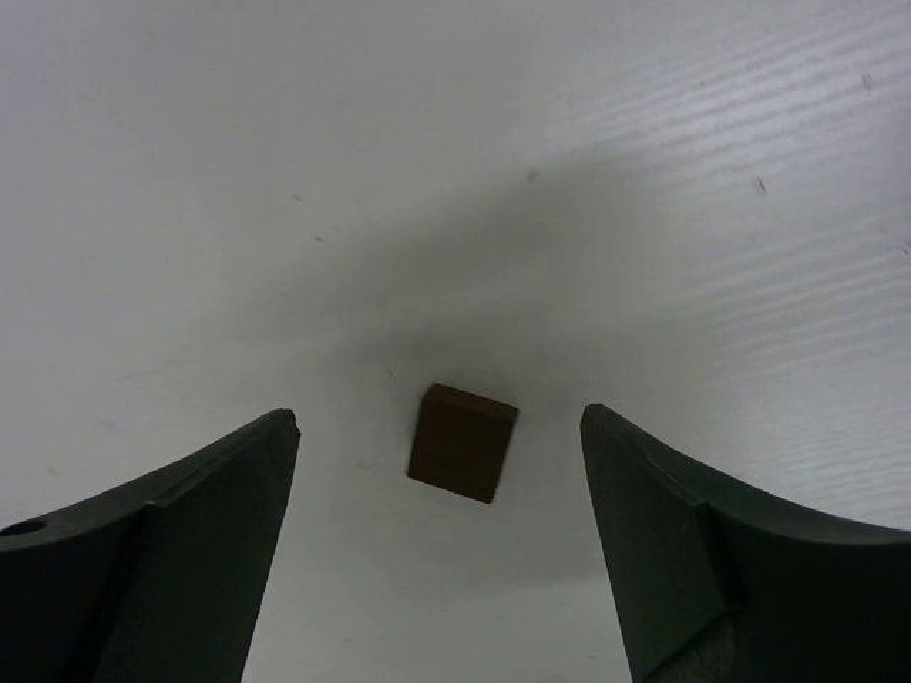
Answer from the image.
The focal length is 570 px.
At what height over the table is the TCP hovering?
approximately 3.8 centimetres
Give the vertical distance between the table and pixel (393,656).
approximately 0.0 centimetres
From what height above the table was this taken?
approximately 17.2 centimetres
